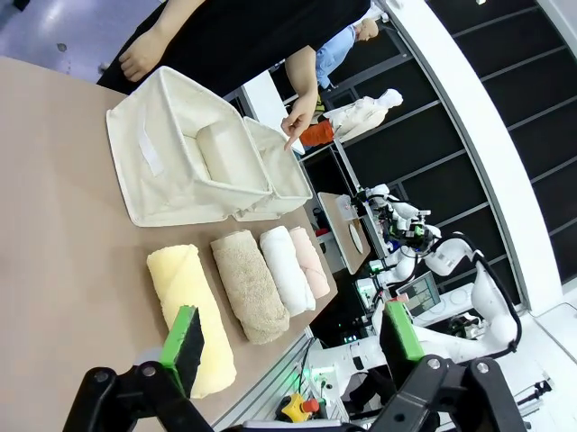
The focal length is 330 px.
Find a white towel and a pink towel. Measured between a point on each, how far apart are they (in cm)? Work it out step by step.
White towel: pixel (277, 247), depth ≈ 77.6 cm
Pink towel: pixel (307, 256), depth ≈ 93.2 cm
Difference in the image plane ≈ 9.2 cm
Depth difference = 93.2 - 77.6 = 15.6 cm
Straight-line distance = sqrt(difference in the image plane^2 + depth difference^2) = sqrt(9.2^2 + 15.6^2) = 18.1 cm
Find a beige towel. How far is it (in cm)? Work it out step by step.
Location: (259, 310)
Edges: (226, 235), (273, 339)
Apparent size = sqrt((273 - 226)^2 + (339 - 235)^2) = 114 px
True size ≈ 20.3 cm
Depth = focal length * true size / apparent size = 330 * 20.3 / 114 = 58.8 cm
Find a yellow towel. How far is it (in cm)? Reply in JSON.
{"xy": [175, 267], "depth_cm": 42.0}
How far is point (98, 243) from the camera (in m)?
0.382
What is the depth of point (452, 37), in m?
3.371
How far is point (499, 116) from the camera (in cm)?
327.5
